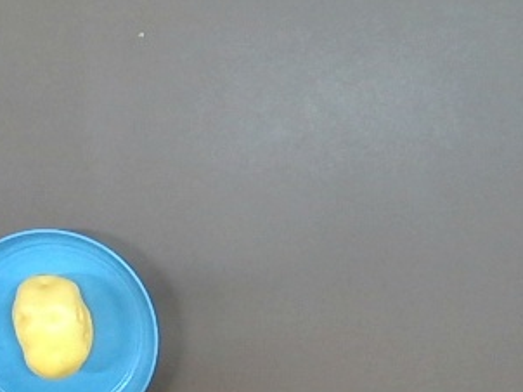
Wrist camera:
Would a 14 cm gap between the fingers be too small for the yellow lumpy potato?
Nope.
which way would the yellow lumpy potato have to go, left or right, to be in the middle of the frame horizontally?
Right.
